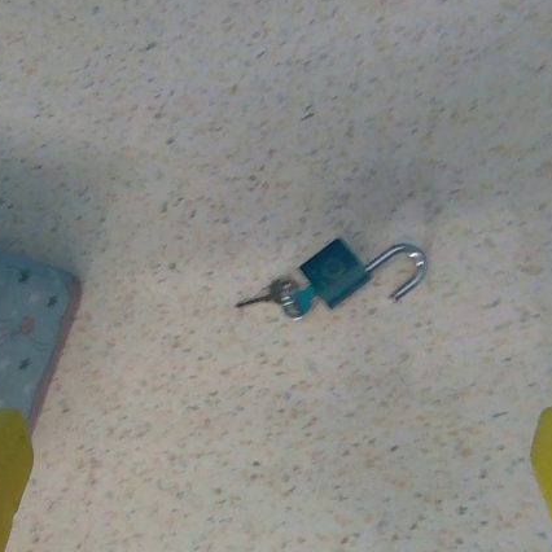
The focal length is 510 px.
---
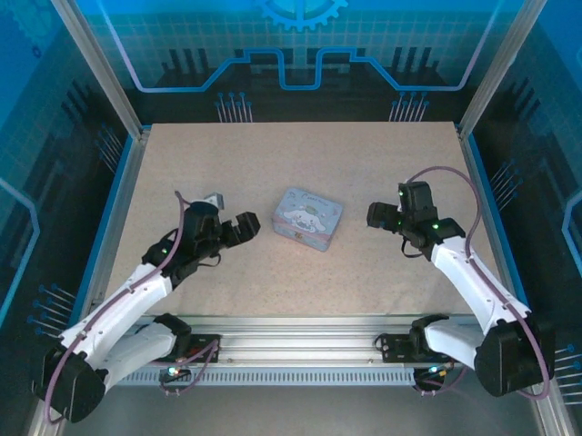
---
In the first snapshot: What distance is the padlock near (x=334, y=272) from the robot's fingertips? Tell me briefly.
That's about 0.137 m.
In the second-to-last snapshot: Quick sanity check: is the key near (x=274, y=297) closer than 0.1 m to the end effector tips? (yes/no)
no
